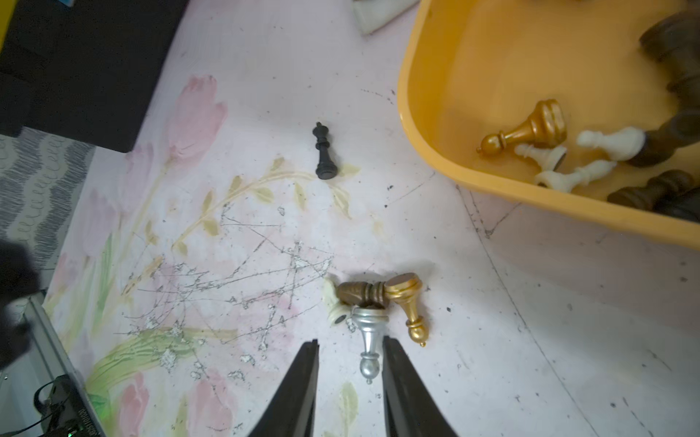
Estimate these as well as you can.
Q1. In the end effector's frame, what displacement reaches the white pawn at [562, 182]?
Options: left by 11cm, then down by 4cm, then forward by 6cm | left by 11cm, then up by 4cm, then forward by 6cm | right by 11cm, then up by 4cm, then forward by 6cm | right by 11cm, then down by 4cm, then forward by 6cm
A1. right by 11cm, then up by 4cm, then forward by 6cm

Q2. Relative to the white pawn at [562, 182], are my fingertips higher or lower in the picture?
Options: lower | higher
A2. lower

